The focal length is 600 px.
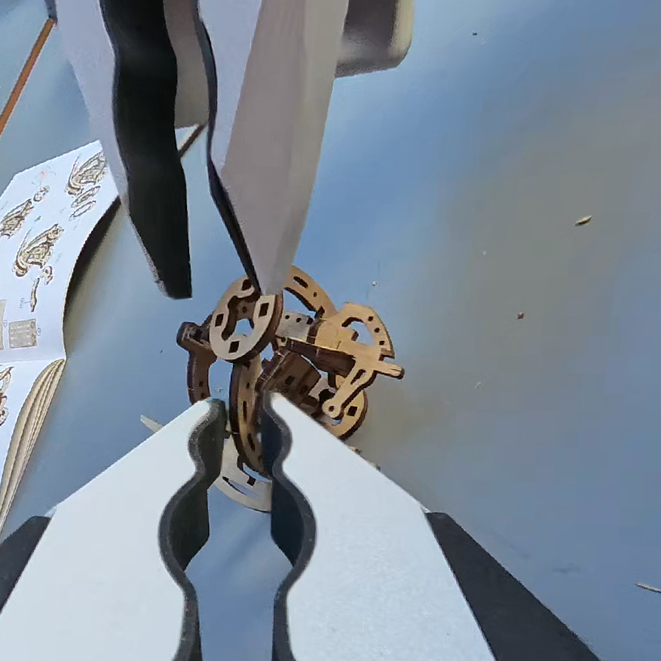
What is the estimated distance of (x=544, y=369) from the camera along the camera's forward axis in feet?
0.535

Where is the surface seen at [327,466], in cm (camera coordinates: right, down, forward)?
(-0.1, 2.5, 10.5)

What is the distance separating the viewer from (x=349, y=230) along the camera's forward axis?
225mm

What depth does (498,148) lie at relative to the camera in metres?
0.212

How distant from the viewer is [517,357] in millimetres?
169

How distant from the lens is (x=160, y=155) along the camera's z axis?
14.1 cm

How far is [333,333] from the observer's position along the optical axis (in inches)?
6.27

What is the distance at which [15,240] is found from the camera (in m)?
0.335

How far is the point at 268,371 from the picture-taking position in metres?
0.157

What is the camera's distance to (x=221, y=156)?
116 millimetres
